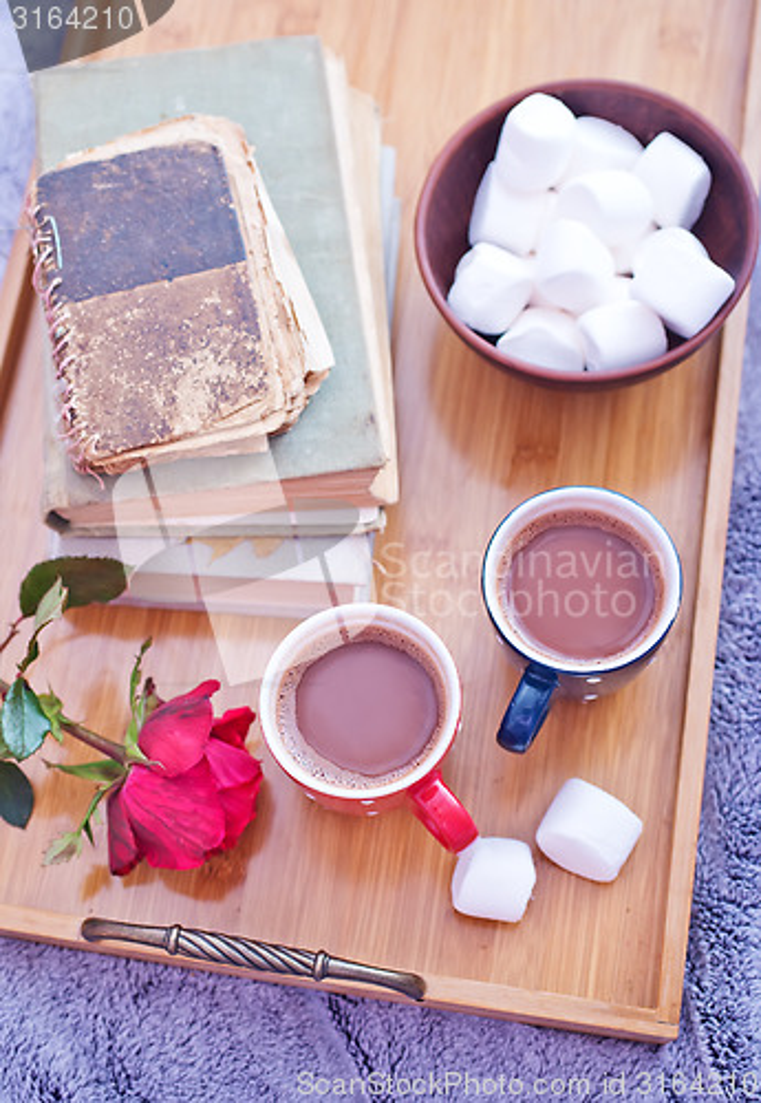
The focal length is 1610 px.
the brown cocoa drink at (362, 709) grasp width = 0.067 meters
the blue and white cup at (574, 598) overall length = 0.113 meters
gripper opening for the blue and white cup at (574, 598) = 0.079 meters
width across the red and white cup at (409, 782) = 0.078 meters
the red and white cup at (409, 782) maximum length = 0.109 meters
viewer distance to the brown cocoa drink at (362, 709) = 0.665 meters
